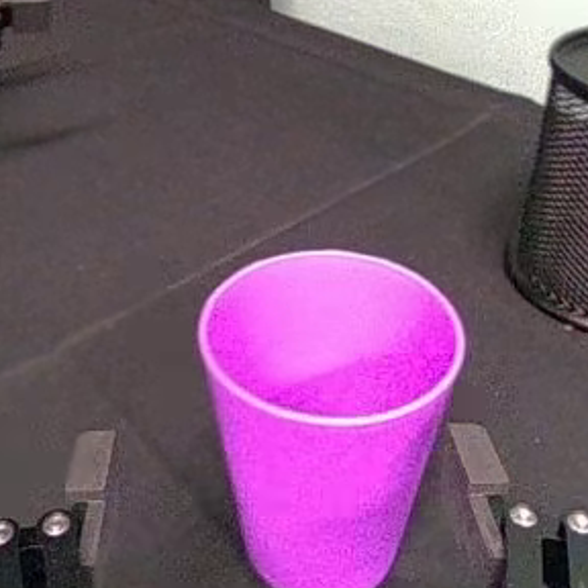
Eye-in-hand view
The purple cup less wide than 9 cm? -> yep
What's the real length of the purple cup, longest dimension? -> 9.2 cm
